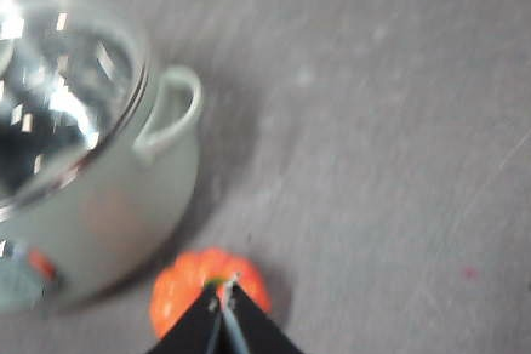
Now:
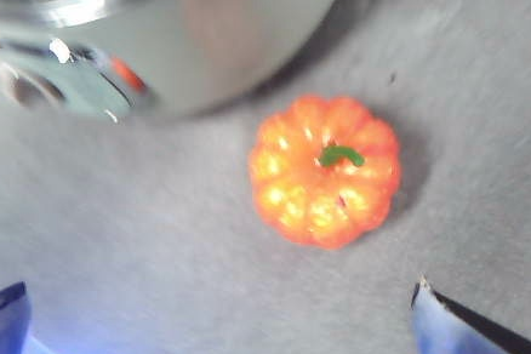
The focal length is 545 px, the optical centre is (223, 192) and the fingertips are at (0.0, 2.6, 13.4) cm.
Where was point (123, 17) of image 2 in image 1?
[31, 213]
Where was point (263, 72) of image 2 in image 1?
[149, 247]
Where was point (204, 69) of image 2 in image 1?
[100, 249]
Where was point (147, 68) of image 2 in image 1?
[55, 253]
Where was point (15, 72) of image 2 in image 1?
out of view
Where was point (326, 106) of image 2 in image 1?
[199, 256]
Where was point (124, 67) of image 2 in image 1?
[36, 255]
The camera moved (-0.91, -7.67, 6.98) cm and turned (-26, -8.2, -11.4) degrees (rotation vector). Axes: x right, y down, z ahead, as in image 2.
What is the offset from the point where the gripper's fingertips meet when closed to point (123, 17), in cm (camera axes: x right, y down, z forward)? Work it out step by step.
Match in image 1: (31, 213)
Lens distortion: small
With the camera's turn undone = (31, 213) rotated by (26, 8.2, 11.4) degrees = (126, -77)
Shift in y = -77 - 17 = -94 px
Pixels from centre = -77 - 192 = -269 px
Depth = (focal length × move down - pixels from centre × move ahead) / shift = (545 × (-7.67) - (-269) × 6.98) / (-94) = (-4180.15 - (-1877.62)) / (-94) = -2302.53 / (-94) = 24.5 cm
Right of the camera = (x - centre x) × depth / focal length = (123 - 223) × 24.5 / 545 = -4.5 cm
Down from the camera = (y - centre y) × depth / focal length = (17 - 192) × 24.5 / 545 = -7.9 cm
Offset = (right, down, depth) - fingertips = (-4.5, -7.9, 24.5) - (0.0, 2.6, 13.4) = (-4.5, -10.5, 11.1) cm
Between the fingers? no
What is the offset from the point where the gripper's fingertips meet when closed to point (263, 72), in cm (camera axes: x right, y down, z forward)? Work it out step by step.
Match in image 1: (149, 247)
Lens distortion: small
With the camera's turn undone = (149, 247) rotated by (26, 8.2, 11.4) degrees = (242, -16)
Shift in y = -16 - 72 = -88 px
Pixels from centre = -16 - 192 = -208 px
Depth = (focal length × move down - pixels from centre × move ahead) / shift = (545 × (-7.67) - (-208) × 6.98) / (-88) = (-4180.15 - (-1451.84)) / (-88) = -2728.31 / (-88) = 31.0 cm
Right of the camera = (x - centre x) × depth / focal length = (263 - 223) × 31.0 / 545 = 2.3 cm
Down from the camera = (y - centre y) × depth / focal length = (72 - 192) × 31.0 / 545 = -6.8 cm
Offset = (right, down, depth) - fingertips = (2.3, -6.8, 31.0) - (0.0, 2.6, 13.4) = (2.3, -9.4, 17.6) cm
Between the fingers? no
